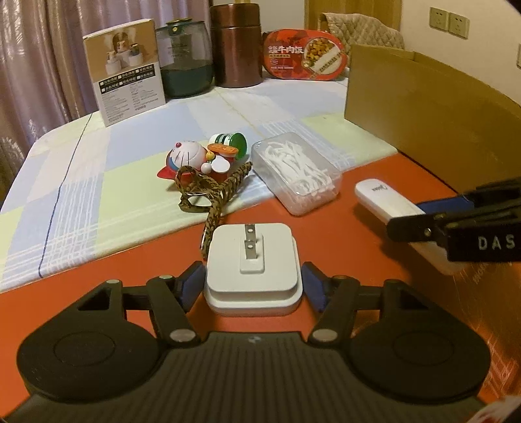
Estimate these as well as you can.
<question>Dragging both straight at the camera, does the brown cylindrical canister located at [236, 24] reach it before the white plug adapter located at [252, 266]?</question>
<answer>no</answer>
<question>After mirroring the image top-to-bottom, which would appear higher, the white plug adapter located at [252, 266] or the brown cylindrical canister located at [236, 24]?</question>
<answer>the white plug adapter</answer>
